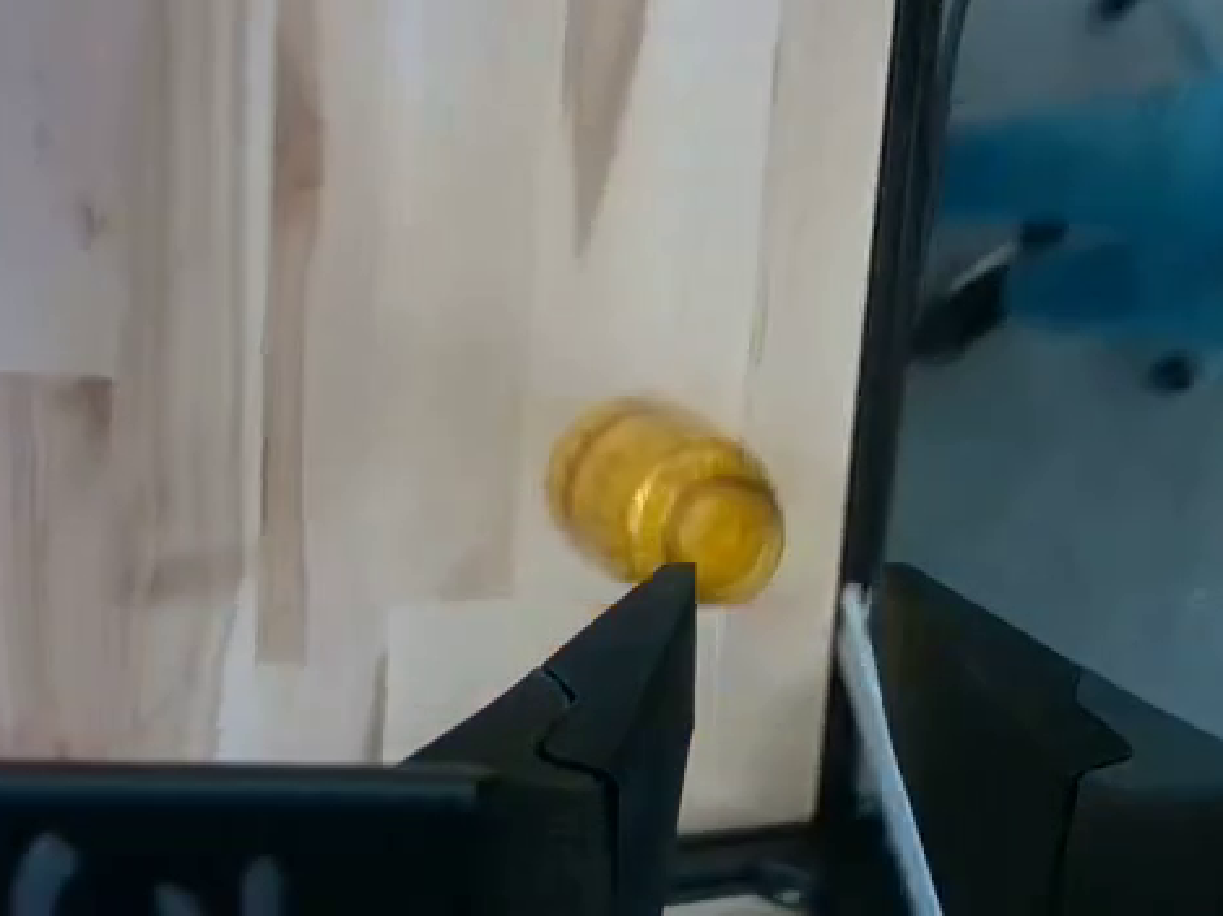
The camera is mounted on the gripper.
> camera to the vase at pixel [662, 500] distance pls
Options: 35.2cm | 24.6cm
24.6cm
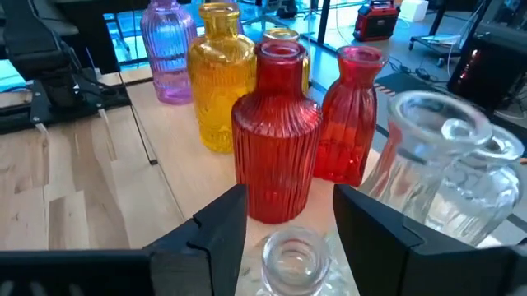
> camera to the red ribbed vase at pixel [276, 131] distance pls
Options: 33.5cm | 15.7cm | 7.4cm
15.7cm
